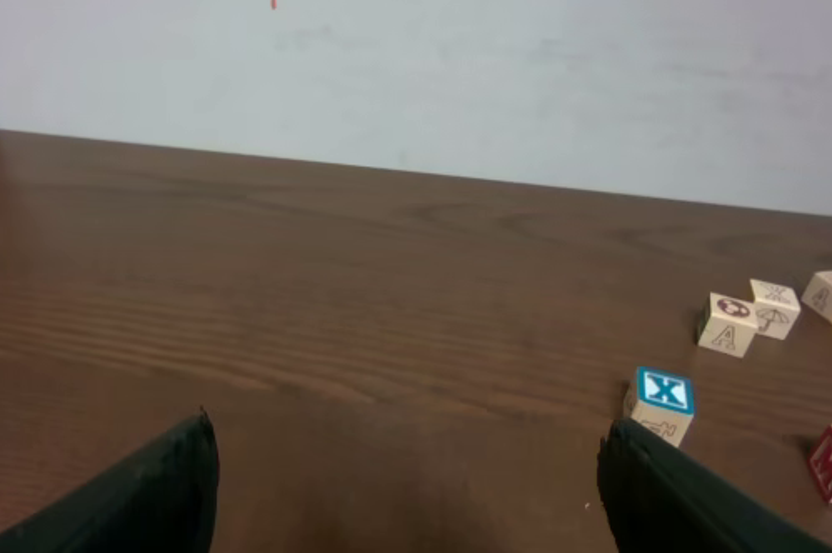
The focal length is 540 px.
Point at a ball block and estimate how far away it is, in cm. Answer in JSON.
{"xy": [776, 297], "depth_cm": 39.1}
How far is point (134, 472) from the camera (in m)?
0.071
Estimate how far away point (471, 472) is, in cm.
28.5
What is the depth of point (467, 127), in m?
0.580
